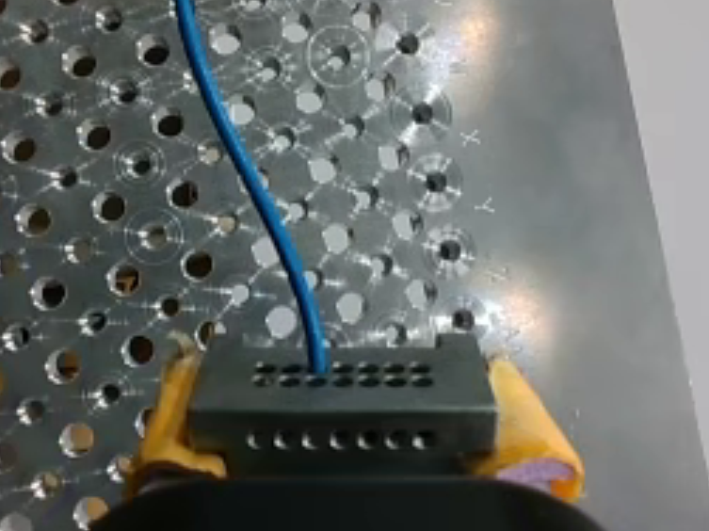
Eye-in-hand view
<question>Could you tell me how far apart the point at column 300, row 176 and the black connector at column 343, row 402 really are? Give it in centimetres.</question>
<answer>Close to 13.3 cm.</answer>
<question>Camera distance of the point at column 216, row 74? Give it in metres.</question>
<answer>0.234 m or so.</answer>
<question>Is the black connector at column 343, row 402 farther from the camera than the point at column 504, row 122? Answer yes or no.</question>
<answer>no</answer>
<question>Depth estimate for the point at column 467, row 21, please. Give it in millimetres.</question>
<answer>It's about 244 mm away.</answer>
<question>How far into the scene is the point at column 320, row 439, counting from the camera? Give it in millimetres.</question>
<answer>It's 109 mm away.</answer>
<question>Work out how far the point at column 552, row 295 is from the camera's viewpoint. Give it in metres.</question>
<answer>0.245 m, roughly.</answer>
